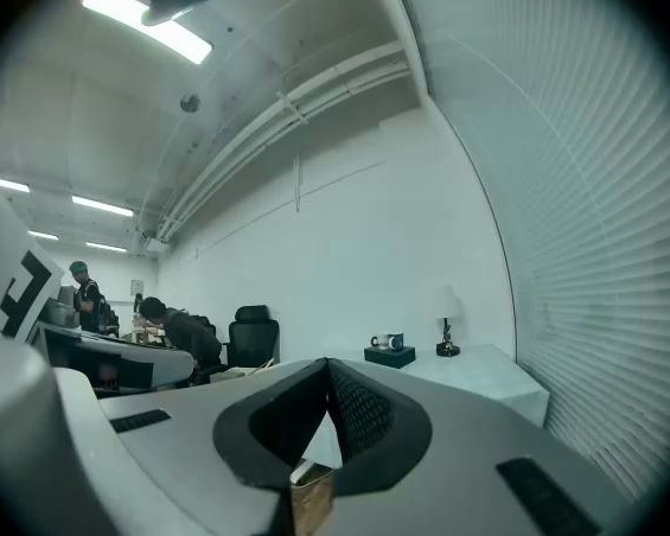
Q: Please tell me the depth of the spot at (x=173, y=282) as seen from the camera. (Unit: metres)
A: 3.165 metres, roughly.
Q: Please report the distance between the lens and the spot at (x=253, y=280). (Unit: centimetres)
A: Approximately 176.6 centimetres.
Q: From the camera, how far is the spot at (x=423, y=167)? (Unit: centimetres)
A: 108.9 centimetres from the camera.
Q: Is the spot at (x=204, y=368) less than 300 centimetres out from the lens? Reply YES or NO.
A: YES
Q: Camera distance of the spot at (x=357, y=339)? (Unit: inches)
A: About 45.7 inches from the camera.
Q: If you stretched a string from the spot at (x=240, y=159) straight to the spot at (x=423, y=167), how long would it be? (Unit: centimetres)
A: The distance is about 174.2 centimetres.
